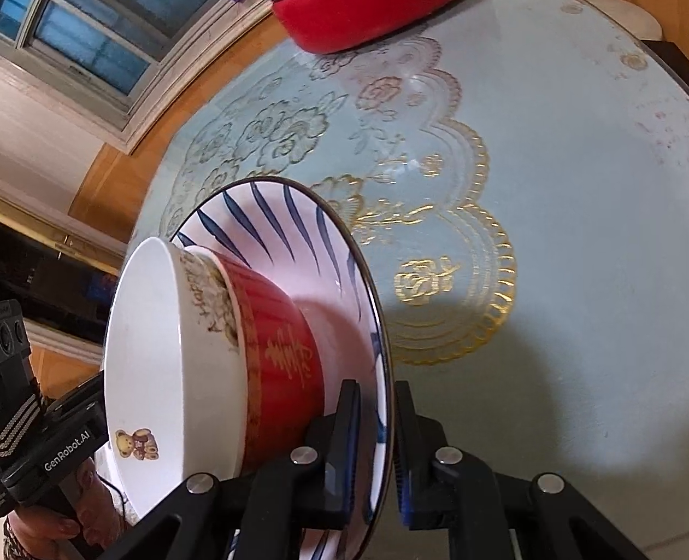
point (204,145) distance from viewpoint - 0.590 m
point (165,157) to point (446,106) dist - 0.818 m
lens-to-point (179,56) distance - 1.122 m
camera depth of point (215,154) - 0.522 m
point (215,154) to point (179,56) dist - 1.119 m
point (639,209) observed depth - 0.135 m
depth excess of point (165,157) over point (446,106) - 0.540 m
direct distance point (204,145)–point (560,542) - 0.713 m
